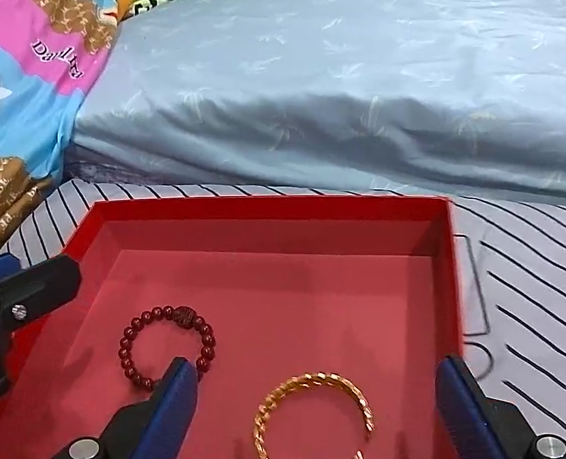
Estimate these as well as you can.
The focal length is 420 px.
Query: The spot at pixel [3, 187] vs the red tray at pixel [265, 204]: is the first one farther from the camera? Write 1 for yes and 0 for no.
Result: 1
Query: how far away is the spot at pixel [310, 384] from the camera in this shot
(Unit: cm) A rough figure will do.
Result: I'd estimate 21cm.
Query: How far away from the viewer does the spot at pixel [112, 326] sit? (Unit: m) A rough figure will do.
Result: Somewhere near 0.26m.
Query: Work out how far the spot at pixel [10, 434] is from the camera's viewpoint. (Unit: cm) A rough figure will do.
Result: It's roughly 19cm from the lens.
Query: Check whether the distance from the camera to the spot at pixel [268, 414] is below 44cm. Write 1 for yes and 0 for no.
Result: 1
